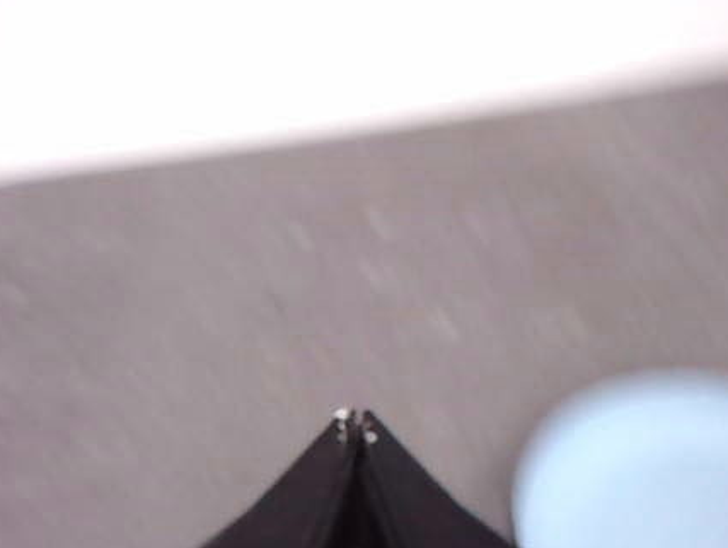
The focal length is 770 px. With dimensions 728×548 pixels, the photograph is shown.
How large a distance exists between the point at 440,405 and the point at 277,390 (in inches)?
4.02

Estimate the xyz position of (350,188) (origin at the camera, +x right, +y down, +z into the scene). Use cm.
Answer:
(-1.2, -7.4, 67.1)

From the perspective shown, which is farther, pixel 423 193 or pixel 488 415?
pixel 423 193

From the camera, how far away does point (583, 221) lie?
1.965ft

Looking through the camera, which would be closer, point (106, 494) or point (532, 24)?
point (106, 494)

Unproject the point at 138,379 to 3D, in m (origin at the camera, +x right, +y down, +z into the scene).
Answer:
(-0.146, 0.069, 0.499)

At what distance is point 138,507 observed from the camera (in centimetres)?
41.7

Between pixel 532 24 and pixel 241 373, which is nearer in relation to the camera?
pixel 241 373

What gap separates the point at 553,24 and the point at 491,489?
1.769ft

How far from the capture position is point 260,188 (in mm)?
686

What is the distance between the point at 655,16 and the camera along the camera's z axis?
80.0 cm

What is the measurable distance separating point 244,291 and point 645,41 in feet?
1.704

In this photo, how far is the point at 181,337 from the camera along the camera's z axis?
1.738 ft

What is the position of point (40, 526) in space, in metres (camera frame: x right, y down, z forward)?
(-0.173, 0.135, 0.412)

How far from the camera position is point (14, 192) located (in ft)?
2.374

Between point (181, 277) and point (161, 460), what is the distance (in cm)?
18.1

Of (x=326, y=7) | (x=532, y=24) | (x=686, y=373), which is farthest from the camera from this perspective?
(x=532, y=24)

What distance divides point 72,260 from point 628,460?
0.444 metres

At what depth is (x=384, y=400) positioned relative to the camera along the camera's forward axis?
46.4 centimetres

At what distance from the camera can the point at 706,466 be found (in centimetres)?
39.6

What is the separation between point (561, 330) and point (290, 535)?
433 millimetres

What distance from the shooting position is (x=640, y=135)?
0.696m

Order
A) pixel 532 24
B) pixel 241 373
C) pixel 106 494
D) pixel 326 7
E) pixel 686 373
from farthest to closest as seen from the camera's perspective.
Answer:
pixel 532 24 → pixel 326 7 → pixel 241 373 → pixel 686 373 → pixel 106 494
